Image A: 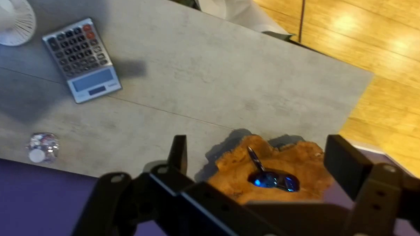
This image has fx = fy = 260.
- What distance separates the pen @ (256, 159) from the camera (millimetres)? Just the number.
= 608
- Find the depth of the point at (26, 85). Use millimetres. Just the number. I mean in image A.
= 520
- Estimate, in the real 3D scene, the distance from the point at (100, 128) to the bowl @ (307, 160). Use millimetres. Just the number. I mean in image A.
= 490
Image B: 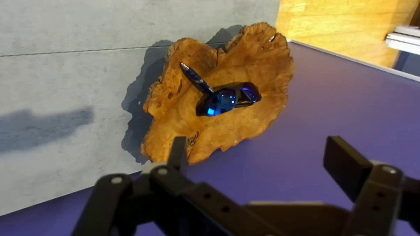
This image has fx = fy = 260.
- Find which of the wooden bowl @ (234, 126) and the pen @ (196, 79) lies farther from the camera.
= wooden bowl
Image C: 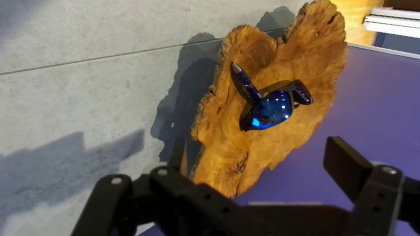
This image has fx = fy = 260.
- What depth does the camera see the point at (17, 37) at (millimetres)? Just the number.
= 165
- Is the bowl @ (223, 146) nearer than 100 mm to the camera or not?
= Nope.
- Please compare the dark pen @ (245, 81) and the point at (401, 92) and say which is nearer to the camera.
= dark pen @ (245, 81)
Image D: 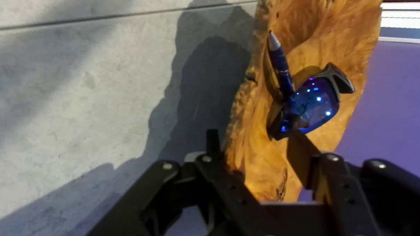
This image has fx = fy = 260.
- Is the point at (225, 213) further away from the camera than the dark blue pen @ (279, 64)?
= Nope.
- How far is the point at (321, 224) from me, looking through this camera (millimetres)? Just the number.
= 86
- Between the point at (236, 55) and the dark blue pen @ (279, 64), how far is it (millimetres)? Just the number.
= 35
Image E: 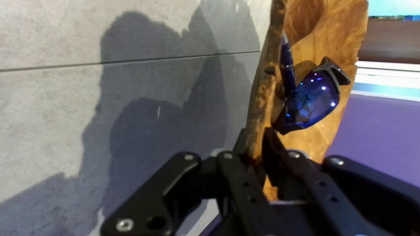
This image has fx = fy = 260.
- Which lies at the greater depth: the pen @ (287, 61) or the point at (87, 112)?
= pen @ (287, 61)
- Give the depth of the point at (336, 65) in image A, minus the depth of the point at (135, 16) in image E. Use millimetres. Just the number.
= 376
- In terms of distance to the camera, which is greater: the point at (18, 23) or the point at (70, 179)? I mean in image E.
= point at (70, 179)
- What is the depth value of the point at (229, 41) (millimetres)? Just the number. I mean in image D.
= 190
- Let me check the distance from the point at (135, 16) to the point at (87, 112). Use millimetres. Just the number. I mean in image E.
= 73
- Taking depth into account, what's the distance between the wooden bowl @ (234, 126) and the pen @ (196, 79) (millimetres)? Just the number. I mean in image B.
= 154
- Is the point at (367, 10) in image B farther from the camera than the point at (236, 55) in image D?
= Yep.
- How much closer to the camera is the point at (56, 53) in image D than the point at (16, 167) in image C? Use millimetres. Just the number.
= 86
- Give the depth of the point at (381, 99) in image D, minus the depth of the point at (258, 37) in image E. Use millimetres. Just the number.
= 162
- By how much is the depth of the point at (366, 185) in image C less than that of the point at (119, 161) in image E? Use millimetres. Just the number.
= 92
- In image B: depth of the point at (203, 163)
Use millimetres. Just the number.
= 481
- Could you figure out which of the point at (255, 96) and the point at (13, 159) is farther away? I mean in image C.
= point at (255, 96)
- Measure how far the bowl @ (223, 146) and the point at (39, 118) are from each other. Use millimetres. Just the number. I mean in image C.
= 193
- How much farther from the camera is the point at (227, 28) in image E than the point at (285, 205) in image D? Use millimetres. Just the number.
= 190
